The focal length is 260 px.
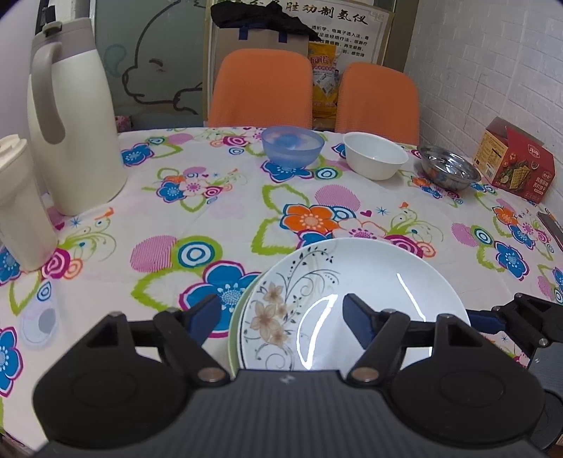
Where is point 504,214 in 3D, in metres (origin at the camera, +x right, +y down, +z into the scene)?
(0.445, -0.040, 0.411)

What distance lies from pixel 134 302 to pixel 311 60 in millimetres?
1290

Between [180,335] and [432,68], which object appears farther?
[432,68]

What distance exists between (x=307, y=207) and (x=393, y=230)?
0.381 feet

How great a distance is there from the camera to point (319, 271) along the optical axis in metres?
0.208

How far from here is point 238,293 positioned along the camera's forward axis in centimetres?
23.3

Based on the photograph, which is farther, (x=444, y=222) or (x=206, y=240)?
(x=444, y=222)

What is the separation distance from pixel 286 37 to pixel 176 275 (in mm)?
1161

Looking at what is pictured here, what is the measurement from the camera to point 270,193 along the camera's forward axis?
34.8 cm

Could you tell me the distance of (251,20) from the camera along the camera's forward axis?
85.1cm

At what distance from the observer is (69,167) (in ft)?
0.758

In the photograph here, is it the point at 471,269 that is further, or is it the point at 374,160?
the point at 374,160

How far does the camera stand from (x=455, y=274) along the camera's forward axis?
0.277 meters

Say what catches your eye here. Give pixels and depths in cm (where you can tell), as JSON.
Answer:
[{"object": "smaller cream container", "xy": [17, 204]}, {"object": "white bowl", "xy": [374, 158]}, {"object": "flowered tablecloth", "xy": [211, 218], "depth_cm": 29.9}, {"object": "blue bowl", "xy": [292, 147]}, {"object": "tall cream jug", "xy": [70, 116]}, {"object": "white plate", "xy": [369, 282], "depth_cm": 21.6}]

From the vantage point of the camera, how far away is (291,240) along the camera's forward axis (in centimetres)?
29.0

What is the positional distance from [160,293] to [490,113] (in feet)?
3.535

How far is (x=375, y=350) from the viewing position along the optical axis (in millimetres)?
73

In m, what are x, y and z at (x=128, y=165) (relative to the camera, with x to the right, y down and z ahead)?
(-0.272, -0.115, 0.371)
